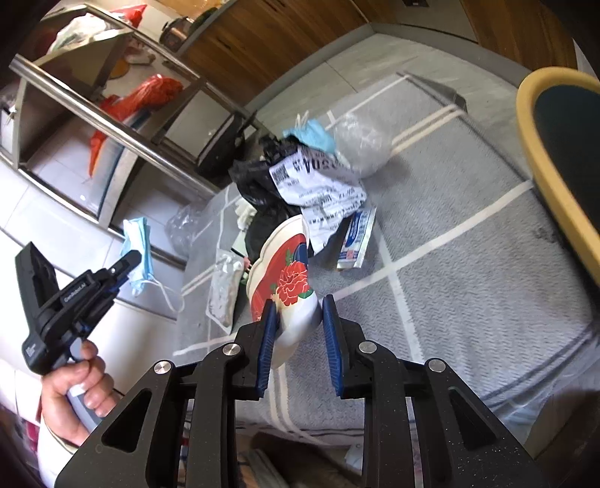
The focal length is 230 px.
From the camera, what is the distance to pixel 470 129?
0.500 feet

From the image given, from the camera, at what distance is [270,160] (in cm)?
16.8

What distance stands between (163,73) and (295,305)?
1.770 meters

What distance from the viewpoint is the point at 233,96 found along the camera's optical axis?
54.22 inches

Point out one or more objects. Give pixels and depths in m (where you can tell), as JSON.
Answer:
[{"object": "black plastic bag", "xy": [255, 187], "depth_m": 0.179}, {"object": "crumpled printed receipt", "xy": [319, 187], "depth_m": 0.184}, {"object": "grey striped rug", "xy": [468, 270], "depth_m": 0.123}, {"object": "clear plastic bag", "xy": [359, 146]}, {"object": "squashed paper cup", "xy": [284, 277], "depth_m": 0.125}, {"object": "small blue-and-white sachet", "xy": [356, 240], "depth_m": 0.178}]

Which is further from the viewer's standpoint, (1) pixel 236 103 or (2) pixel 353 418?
(1) pixel 236 103

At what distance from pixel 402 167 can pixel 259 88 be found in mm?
1622

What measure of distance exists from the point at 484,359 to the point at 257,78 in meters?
1.779

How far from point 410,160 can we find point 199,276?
35.5cm

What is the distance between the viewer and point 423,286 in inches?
5.56

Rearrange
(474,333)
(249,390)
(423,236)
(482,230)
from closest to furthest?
1. (249,390)
2. (474,333)
3. (482,230)
4. (423,236)

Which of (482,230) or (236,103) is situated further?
(236,103)

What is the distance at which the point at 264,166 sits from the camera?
17.0 centimetres

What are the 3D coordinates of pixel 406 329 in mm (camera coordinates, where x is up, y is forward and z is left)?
(-55, 136, -71)

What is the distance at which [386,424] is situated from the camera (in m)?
0.043

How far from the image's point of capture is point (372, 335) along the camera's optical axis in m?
0.150

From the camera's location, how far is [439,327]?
122mm

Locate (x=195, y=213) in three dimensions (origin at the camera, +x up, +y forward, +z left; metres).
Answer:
(0.118, 0.722, 0.359)
